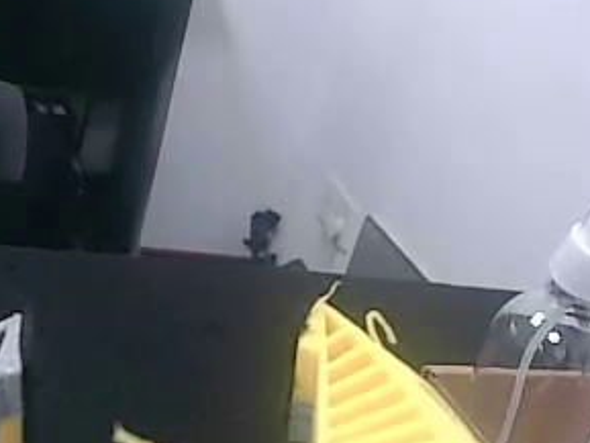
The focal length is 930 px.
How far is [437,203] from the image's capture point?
50.92 inches

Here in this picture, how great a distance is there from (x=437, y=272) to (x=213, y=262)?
79.8 cm

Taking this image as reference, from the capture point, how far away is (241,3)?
1623 millimetres

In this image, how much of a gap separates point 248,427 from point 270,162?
1.353m

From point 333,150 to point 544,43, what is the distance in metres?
0.514

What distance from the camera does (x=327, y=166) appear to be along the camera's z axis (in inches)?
62.95

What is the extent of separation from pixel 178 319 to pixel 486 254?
789mm

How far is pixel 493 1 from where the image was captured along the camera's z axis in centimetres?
120.6

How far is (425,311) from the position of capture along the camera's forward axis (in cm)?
53.7

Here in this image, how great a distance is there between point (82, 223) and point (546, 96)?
0.954 m

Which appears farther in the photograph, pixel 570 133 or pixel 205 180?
pixel 205 180

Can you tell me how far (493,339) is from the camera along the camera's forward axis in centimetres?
34.7

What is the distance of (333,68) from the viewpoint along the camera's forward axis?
1583 mm

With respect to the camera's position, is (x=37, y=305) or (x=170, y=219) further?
(x=170, y=219)

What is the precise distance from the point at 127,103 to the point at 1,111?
0.687m

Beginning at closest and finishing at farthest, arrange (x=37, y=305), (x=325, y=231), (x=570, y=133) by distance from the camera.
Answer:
(x=37, y=305), (x=570, y=133), (x=325, y=231)

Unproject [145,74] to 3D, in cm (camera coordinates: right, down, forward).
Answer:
(-26.7, -26.7, 165.8)

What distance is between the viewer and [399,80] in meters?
1.394

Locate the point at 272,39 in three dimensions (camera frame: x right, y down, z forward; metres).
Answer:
(-0.038, -0.320, 1.640)

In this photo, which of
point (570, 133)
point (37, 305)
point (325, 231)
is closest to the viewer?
point (37, 305)

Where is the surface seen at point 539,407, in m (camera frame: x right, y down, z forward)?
(0.083, 0.064, 0.346)

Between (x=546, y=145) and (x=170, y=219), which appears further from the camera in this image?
(x=170, y=219)

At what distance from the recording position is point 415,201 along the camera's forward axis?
134.2 centimetres
